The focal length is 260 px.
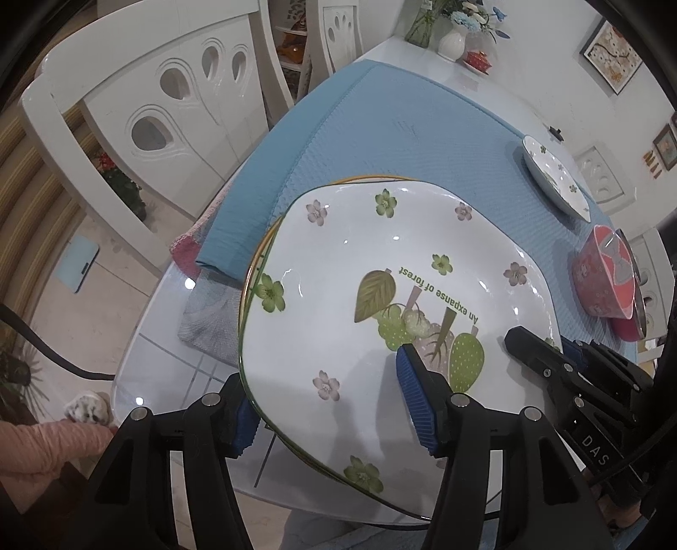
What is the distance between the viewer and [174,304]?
0.146 metres

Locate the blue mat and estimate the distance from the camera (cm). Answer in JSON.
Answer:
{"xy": [402, 140], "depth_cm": 24.3}

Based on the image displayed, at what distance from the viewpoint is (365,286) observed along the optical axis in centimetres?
13.9

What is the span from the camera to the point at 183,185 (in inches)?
8.83

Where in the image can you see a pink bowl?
(605, 275)

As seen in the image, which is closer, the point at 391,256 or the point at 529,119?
the point at 391,256

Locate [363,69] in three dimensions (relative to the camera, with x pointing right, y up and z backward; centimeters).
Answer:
(4.3, 33.9, -30.8)

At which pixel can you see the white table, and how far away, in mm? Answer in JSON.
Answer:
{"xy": [177, 360], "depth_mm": 135}

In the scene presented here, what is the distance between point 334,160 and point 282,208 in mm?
73

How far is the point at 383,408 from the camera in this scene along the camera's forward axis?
110 millimetres

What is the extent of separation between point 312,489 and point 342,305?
116 mm

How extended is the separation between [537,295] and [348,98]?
28.5cm

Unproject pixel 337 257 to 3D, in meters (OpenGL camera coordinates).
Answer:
(0.001, 0.013, -0.136)

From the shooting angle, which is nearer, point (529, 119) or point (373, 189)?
point (373, 189)

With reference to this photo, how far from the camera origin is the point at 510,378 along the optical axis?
0.408ft

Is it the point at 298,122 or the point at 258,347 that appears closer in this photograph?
the point at 258,347

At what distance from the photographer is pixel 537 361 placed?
0.360 feet

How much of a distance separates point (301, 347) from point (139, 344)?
120mm

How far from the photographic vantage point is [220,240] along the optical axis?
14.6 centimetres

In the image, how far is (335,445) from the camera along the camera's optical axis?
0.297 ft
